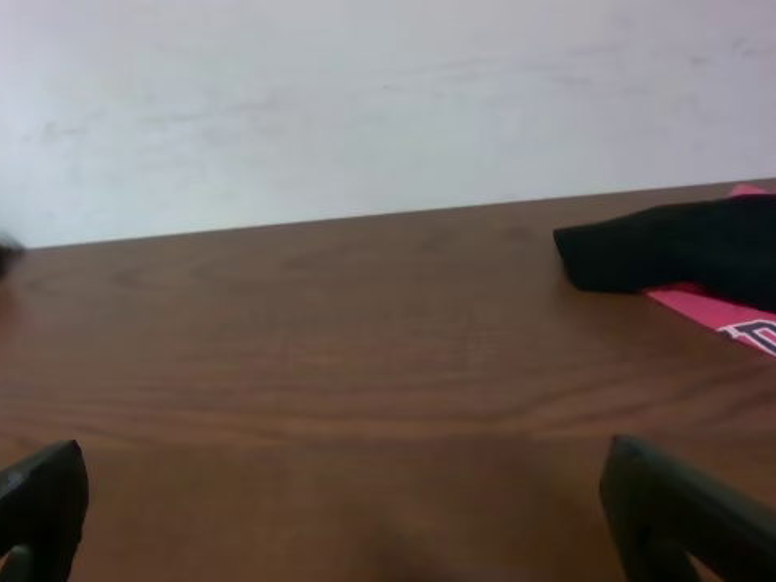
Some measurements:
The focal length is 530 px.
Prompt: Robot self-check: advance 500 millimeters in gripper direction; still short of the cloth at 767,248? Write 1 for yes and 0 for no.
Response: 0

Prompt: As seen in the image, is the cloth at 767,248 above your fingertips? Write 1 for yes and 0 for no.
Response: 1.

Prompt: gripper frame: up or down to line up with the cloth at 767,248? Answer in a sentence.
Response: It's down in the gripper's frame.

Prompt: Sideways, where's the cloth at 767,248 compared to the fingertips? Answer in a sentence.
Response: That's 294 millimeters to the right.

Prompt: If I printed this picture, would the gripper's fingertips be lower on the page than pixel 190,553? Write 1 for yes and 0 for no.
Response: 0.

